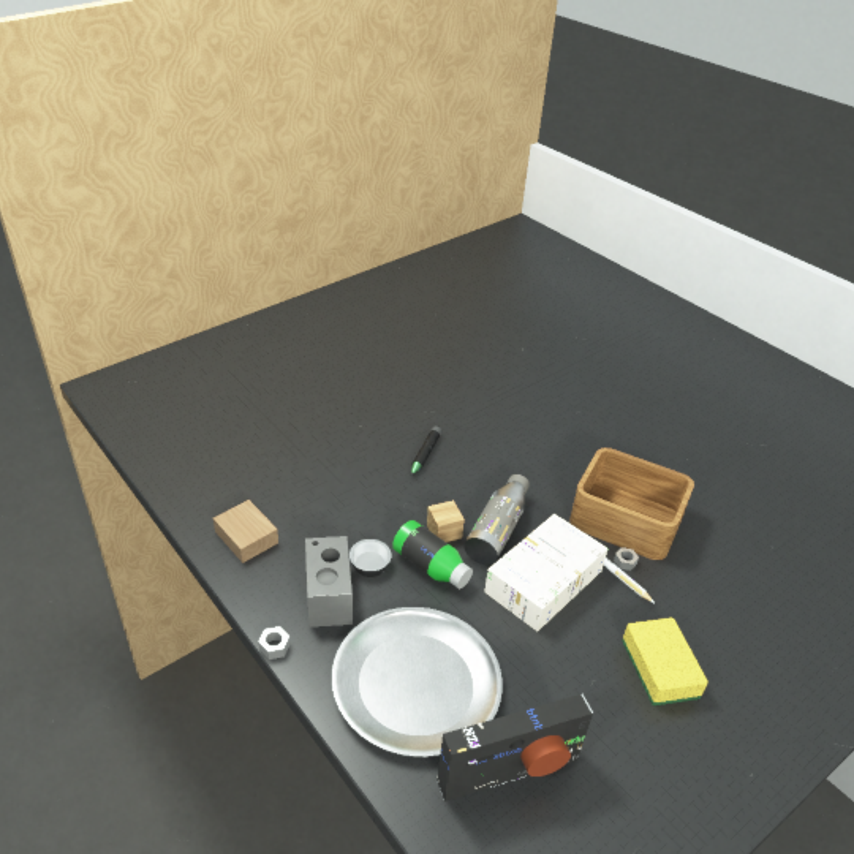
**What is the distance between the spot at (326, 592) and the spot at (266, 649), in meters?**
approx. 0.10 m

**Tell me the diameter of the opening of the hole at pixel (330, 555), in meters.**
approx. 0.02 m

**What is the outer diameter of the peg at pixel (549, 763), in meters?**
approx. 0.05 m

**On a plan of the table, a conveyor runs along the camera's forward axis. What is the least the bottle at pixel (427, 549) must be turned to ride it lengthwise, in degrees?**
approx. 51°

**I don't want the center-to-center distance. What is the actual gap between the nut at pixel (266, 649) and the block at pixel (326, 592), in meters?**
approx. 0.03 m

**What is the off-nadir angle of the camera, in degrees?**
approx. 50°

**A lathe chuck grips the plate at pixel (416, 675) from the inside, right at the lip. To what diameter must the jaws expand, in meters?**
approx. 0.19 m

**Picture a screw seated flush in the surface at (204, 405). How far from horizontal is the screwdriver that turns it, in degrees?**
approx. 90°

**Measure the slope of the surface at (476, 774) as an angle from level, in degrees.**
approx. 90°

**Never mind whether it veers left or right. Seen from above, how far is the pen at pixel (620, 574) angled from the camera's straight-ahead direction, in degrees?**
approx. 41°

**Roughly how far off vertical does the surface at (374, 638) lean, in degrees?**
approx. 72°

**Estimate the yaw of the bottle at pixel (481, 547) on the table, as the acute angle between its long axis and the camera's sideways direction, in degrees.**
approx. 65°

